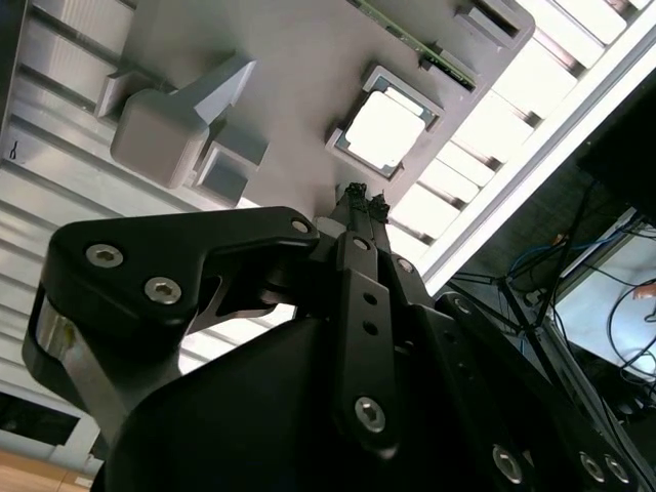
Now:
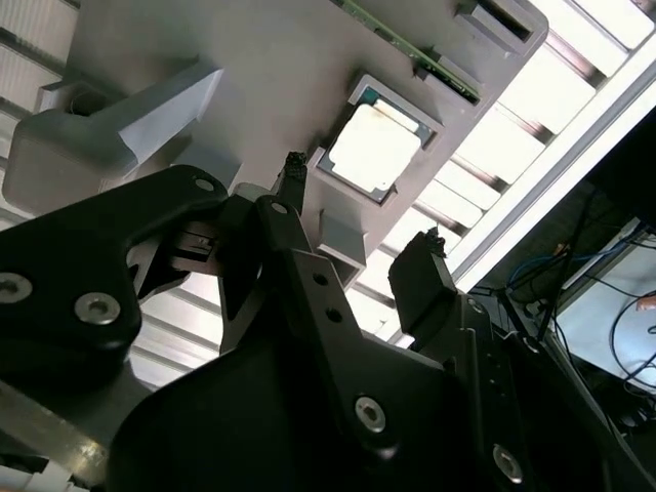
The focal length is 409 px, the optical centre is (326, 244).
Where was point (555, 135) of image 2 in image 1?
[542, 120]
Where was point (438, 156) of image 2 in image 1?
[439, 137]
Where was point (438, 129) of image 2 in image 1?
[439, 113]
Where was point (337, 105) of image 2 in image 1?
[353, 92]
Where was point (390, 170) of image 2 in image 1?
[398, 149]
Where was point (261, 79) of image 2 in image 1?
[288, 69]
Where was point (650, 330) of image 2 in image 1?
[647, 319]
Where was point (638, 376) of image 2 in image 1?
[634, 364]
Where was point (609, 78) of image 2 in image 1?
[588, 69]
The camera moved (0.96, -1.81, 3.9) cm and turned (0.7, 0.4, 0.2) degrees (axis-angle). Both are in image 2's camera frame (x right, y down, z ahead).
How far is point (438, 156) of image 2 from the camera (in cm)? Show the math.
Same point in image 1: (439, 137)
Lens distortion: small
With the camera's turn undone = (439, 137) rotated by (-0.7, -0.4, -0.2) degrees = (435, 142)
Shift in y = 142 - 156 = -14 px
Pixels from centre = 142 - 244 = -102 px
Depth = (focal length * move down - pixels from centre * move ahead) / shift = (409 * (-1.81) - (-102) * 3.9) / (-14) = (-740.29 - (-397.8)) / (-14) = -342.49 / (-14) = 24.5 cm
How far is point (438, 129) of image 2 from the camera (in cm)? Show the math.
Same point in image 1: (439, 113)
Lens distortion: small
With the camera's turn undone = (439, 113) rotated by (-0.7, -0.4, -0.2) degrees = (435, 118)
Shift in y = 118 - 129 = -11 px
Pixels from centre = 118 - 244 = -126 px
Depth = (focal length * move down - pixels from centre * move ahead) / shift = (409 * (-1.81) - (-126) * 3.9) / (-11) = (-740.29 - (-491.4)) / (-11) = -248.89 / (-11) = 22.6 cm
